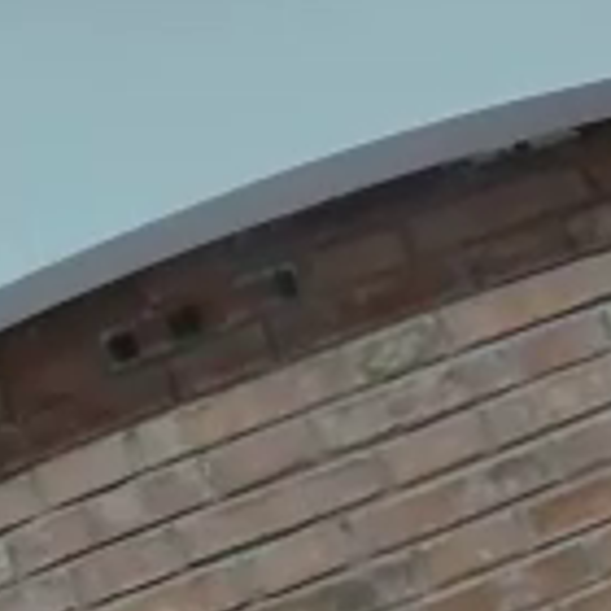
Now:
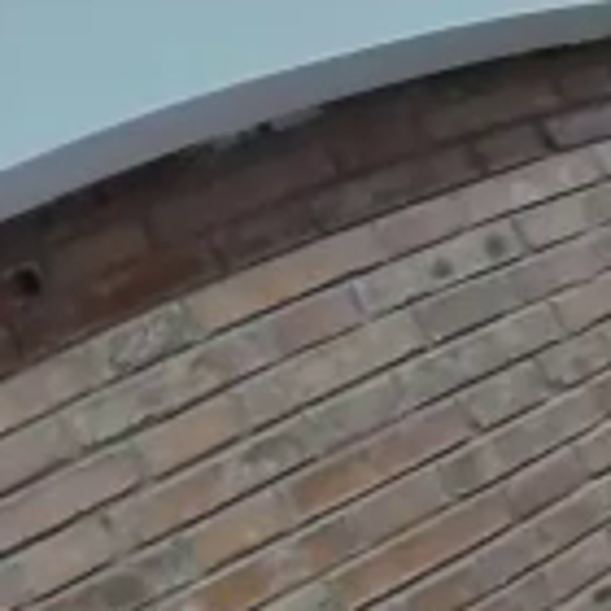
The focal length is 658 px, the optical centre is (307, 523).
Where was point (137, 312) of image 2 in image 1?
[391, 321]
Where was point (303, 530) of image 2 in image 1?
[538, 554]
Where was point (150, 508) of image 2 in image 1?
[389, 517]
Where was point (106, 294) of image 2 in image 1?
[362, 301]
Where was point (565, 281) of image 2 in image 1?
out of view
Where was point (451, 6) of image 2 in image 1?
out of view
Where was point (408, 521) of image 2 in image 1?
out of view
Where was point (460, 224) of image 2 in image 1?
out of view
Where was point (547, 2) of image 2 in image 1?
out of view
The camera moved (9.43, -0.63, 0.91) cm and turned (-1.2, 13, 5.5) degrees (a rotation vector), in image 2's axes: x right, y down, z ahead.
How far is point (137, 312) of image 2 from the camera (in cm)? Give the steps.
Same point in image 1: (391, 321)
Lens distortion: too large to triangulate
Depth ≈ 68.0 cm
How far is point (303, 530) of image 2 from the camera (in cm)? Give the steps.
Same point in image 1: (538, 554)
Lens distortion: too large to triangulate
Depth ≈ 71.7 cm
